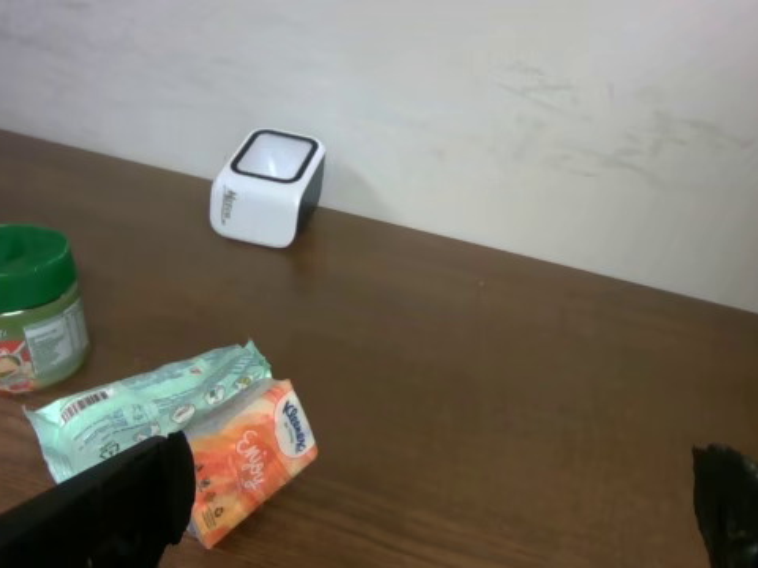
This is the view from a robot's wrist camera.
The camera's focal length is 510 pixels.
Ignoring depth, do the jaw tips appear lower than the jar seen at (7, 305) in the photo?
yes
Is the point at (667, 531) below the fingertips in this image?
yes
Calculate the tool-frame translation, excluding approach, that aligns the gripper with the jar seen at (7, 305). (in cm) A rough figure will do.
23cm to the left / 6cm down
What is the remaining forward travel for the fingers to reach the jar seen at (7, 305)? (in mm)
173mm
